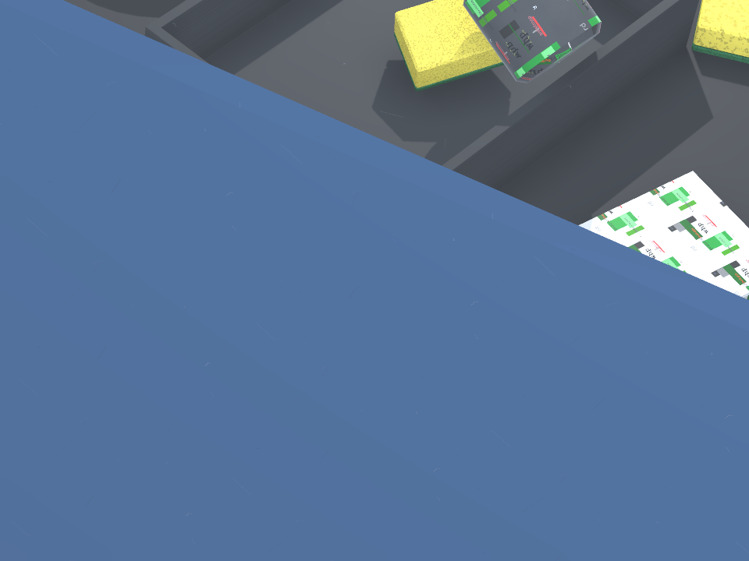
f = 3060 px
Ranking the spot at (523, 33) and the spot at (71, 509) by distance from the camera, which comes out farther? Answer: spot at (523, 33)
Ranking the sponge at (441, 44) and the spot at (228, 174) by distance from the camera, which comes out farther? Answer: sponge at (441, 44)
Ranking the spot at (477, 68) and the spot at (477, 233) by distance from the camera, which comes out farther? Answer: spot at (477, 68)
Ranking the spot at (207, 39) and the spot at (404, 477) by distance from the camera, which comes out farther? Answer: spot at (207, 39)
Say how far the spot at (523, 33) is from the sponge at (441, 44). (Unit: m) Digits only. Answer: 0.09
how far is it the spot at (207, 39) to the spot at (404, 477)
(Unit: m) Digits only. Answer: 0.74
